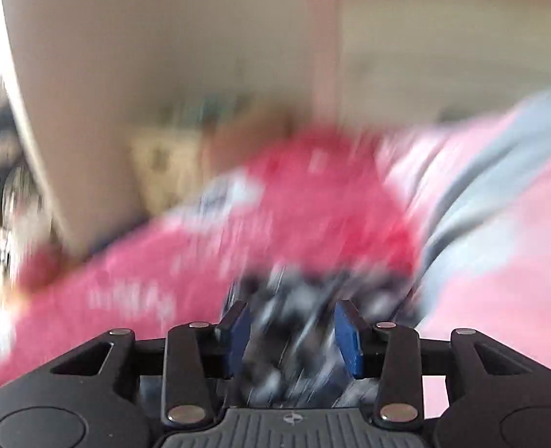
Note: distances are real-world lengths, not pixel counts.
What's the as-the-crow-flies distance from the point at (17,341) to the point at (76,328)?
Approx. 0.125 meters

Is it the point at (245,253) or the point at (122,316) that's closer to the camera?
The point at (122,316)

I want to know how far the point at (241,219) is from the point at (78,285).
Approx. 0.332 meters

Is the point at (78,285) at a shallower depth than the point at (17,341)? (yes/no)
No

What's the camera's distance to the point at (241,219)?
Approx. 0.688 meters

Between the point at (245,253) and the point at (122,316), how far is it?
Approx. 0.224 meters

